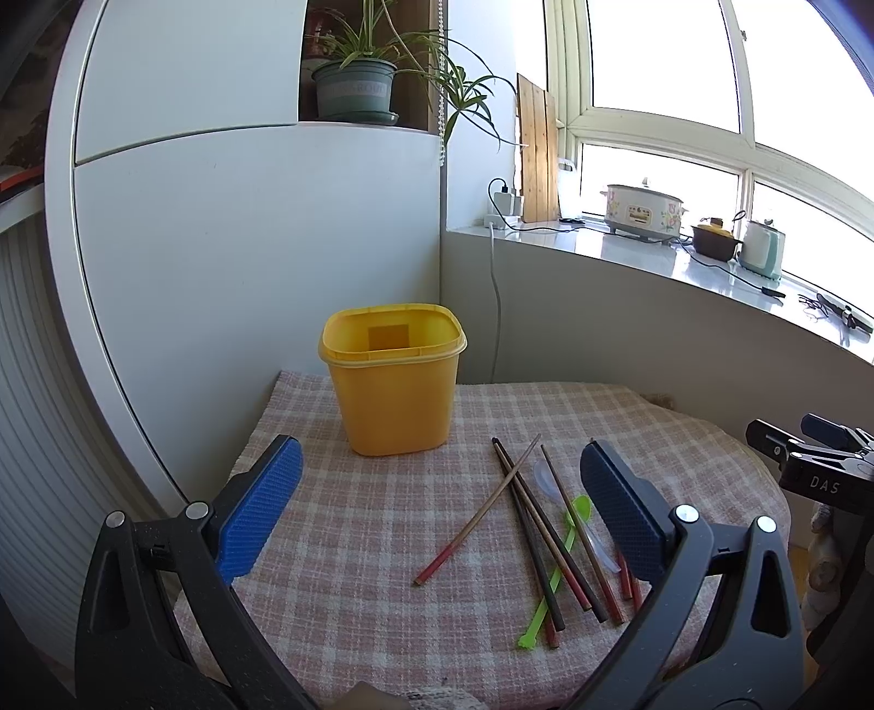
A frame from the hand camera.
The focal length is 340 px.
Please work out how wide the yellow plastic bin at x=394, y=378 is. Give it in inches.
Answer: Roughly 4.8 in.
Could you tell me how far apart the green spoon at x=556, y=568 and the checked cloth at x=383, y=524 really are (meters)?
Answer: Looks like 0.166 m.
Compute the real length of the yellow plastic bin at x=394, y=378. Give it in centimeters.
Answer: About 17.5 cm, I think.
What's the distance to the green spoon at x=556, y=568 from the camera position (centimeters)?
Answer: The camera is 23.1 cm from the green spoon at x=556, y=568.
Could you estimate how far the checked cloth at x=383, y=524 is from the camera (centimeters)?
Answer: 28.4 cm or so.
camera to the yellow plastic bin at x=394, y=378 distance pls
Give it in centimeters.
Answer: Estimated at 30.9 cm.
